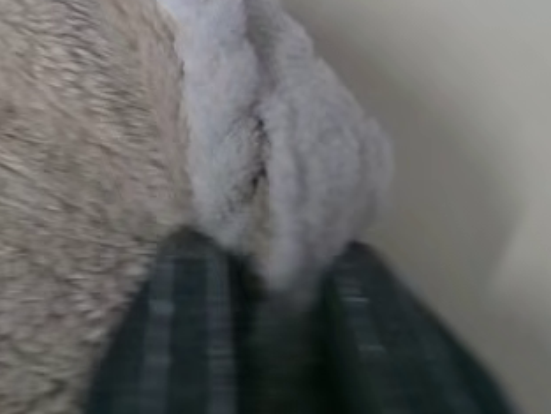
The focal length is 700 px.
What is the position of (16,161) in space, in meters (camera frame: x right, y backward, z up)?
(-0.038, -0.099, 0.007)

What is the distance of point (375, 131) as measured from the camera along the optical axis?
9.3 cm

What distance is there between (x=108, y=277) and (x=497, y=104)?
2.84 inches

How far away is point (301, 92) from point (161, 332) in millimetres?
37

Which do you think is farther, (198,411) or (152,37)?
(152,37)

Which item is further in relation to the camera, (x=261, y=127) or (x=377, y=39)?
(x=377, y=39)

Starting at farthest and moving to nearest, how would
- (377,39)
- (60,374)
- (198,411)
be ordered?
(377,39), (60,374), (198,411)

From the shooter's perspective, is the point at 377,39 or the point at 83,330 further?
the point at 377,39

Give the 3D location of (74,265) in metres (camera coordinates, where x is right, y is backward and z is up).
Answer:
(-0.027, -0.090, -0.008)

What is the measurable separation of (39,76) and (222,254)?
0.153ft

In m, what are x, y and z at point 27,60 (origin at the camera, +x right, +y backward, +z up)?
(-0.040, -0.107, 0.023)

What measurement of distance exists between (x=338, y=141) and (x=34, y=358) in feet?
0.151

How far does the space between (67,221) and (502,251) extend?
2.53 inches

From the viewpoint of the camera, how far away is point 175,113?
0.095 m

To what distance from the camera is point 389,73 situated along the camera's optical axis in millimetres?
127

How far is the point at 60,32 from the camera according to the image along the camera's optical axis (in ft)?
0.352

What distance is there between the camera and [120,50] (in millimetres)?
104

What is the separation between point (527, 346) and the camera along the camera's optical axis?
10.3cm

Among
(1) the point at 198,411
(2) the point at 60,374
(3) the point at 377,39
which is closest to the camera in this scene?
(1) the point at 198,411

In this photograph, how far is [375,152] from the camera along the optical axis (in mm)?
92

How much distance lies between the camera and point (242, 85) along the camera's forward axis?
87 millimetres

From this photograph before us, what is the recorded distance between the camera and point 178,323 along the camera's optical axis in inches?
2.80
